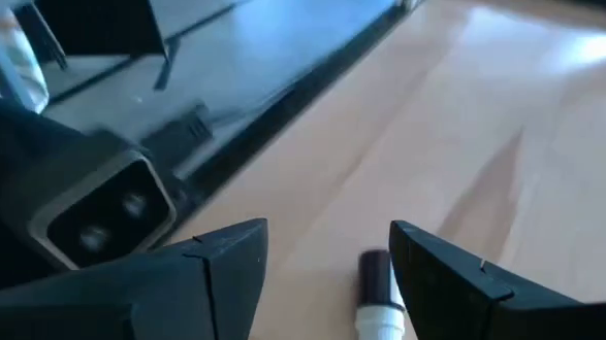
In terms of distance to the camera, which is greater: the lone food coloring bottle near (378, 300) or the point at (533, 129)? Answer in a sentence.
Out of the lone food coloring bottle near (378, 300) and the point at (533, 129), the one further from the camera is the point at (533, 129).
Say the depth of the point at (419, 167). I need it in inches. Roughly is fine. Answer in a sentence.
The distance between the lens and the point at (419, 167) is 7in.
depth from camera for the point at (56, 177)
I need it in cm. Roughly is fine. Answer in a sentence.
In camera coordinates, the point at (56, 177) has a depth of 11cm.
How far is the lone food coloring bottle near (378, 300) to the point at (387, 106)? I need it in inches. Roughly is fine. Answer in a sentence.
The 3D distance between the lone food coloring bottle near (378, 300) and the point at (387, 106) comes to 5in.
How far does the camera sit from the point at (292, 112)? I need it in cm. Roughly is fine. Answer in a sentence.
The point at (292, 112) sits 21cm from the camera.
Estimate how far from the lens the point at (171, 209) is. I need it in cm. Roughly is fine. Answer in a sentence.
The distance from the camera to the point at (171, 209) is 14cm.
